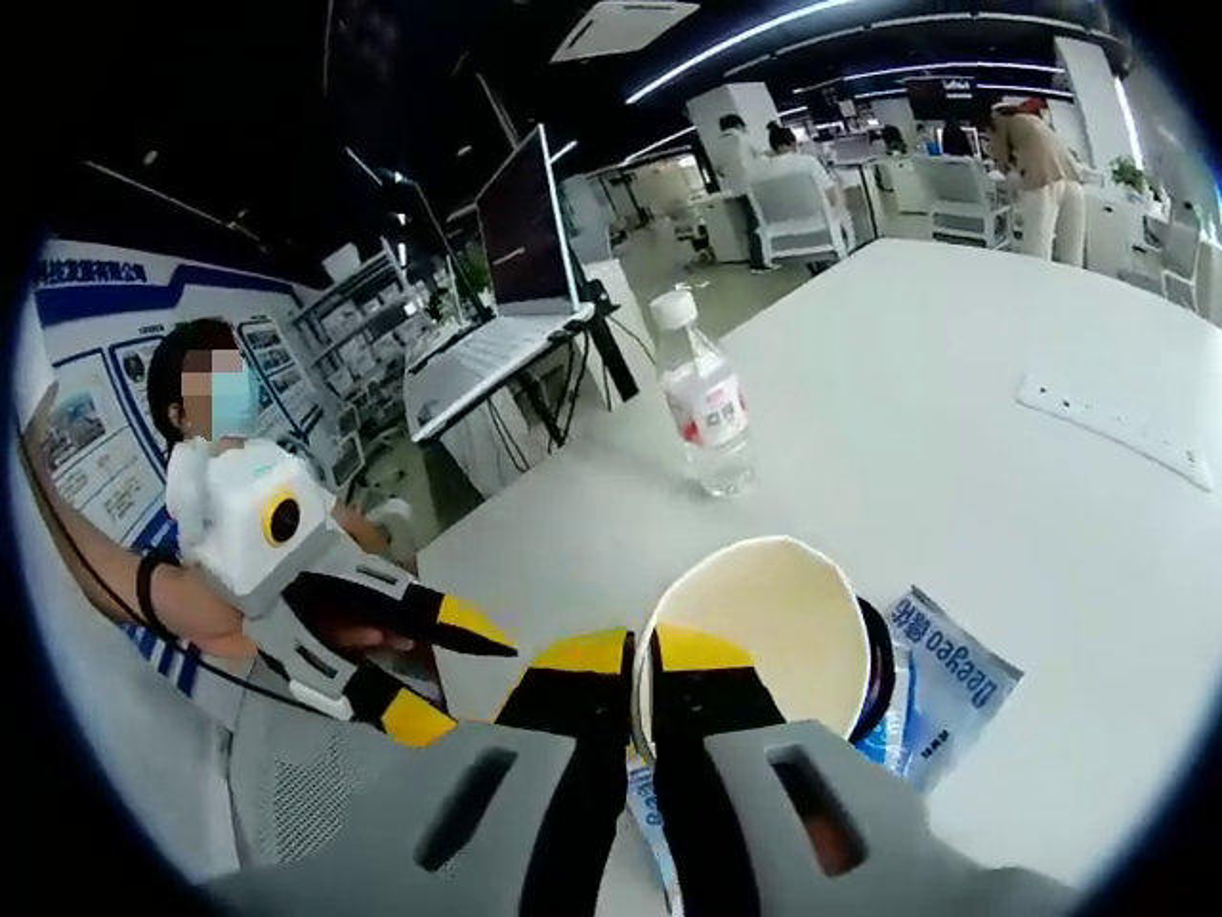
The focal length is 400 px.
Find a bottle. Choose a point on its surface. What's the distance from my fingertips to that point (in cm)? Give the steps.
Where the fingertips would meet: at (663, 609), depth: about 12.8 cm
Bottle: at (703, 413), depth: about 29.0 cm
Ahead = object depth - fingertip depth = 29.0 - 12.8 = 16.2 cm
Right of the fingertips: about 4.3 cm
Down from the fingertips: about -7.8 cm
Distance = sqrt(ahead^2 + right^2 + down^2) = sqrt(16.2^2 + 4.3^2 + (-7.8)^2) = 18.5 cm
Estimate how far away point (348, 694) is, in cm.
11.8
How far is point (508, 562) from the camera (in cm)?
38.4
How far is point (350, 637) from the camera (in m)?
0.177
